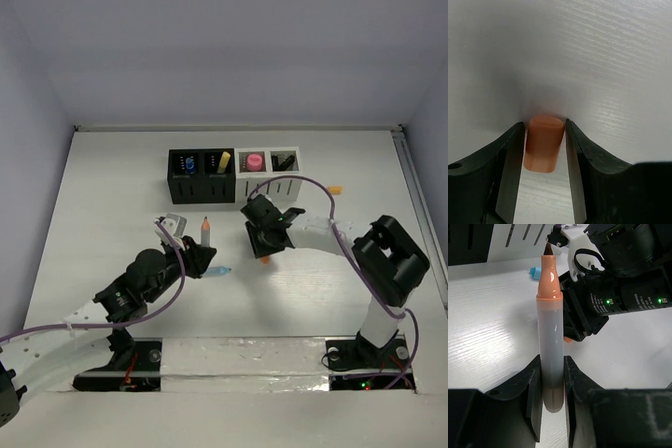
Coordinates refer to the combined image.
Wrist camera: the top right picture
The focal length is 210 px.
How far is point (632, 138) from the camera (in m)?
0.158
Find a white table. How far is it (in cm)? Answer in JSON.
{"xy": [620, 49], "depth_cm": 12.9}
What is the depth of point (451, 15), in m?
0.119
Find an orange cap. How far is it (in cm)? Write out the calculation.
Location: (543, 152)
Edges: (538, 172), (547, 115)
Apparent span = sqrt((547 - 538)^2 + (172 - 115)^2) = 58 px
Actual span ≈ 4.1 cm
Distance from the camera = focal length * actual span / apparent span = 210 * 4.1 / 58 = 14.8 cm
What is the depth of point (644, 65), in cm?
13.3
